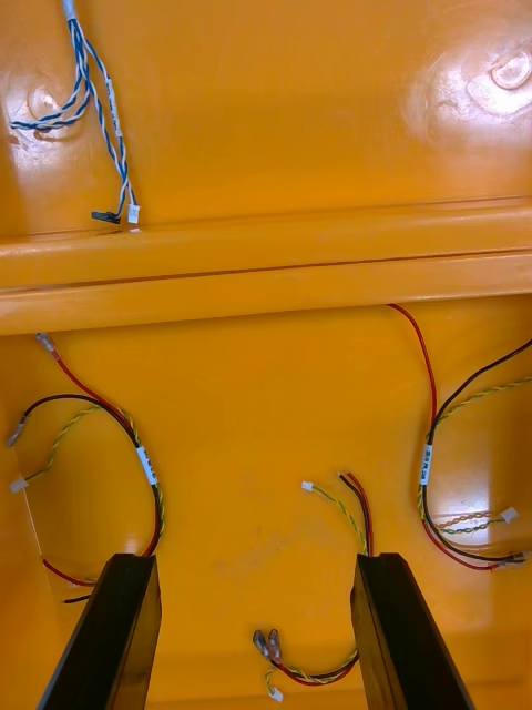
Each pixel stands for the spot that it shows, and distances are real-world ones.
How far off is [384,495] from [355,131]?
19.2cm

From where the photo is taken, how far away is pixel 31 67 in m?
0.190

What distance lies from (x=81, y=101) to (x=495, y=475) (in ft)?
0.941

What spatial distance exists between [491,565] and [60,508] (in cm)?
25.7

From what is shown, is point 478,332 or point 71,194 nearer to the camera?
point 71,194

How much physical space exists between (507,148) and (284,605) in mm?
280

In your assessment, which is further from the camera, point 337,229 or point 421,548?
point 421,548

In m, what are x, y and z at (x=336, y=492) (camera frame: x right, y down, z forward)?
(0.046, 0.078, 0.250)

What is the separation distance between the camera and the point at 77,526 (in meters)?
0.252

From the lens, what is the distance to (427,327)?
0.739ft

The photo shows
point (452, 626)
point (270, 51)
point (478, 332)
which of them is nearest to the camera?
point (270, 51)

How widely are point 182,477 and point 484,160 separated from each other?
0.223 metres

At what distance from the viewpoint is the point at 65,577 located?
0.261m

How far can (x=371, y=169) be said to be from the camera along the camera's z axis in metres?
0.204

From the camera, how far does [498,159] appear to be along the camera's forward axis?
204 mm

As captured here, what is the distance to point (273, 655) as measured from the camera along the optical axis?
0.907 ft

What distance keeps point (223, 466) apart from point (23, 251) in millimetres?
149

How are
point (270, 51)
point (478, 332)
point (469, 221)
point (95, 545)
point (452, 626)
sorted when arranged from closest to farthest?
1. point (469, 221)
2. point (270, 51)
3. point (478, 332)
4. point (95, 545)
5. point (452, 626)

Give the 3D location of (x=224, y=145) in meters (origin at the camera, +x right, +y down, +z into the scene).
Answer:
(-0.015, -0.096, 0.200)

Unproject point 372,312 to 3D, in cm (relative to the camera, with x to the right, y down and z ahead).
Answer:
(5.9, -2.1, 22.2)

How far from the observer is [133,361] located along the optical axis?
0.226 m

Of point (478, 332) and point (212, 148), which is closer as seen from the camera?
point (212, 148)

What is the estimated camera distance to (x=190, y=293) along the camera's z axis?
0.505ft
